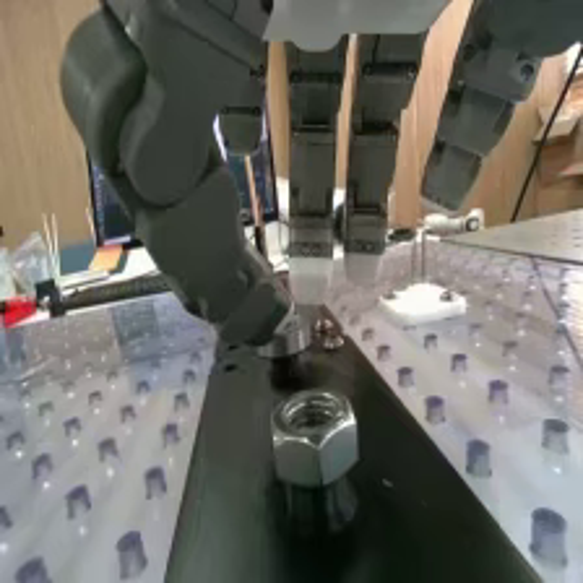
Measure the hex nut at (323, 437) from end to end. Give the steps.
Real span ~ 1.8 cm
Endpoints: (275, 442), (355, 435)
Span in pixels = sqrt((355 - 275)**2 + (442 - 435)**2) = 80 px
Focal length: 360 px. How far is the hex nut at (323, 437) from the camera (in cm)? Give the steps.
Distance from the camera = focal length * real span / span in pixels = 360 * 1.8 / 80 = 8.1 cm
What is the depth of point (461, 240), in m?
0.404
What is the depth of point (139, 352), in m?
0.236
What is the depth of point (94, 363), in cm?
23.2
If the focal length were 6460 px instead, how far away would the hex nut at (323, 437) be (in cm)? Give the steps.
Distance from the camera = focal length * real span / span in pixels = 6460 * 1.8 / 80 = 145.3 cm
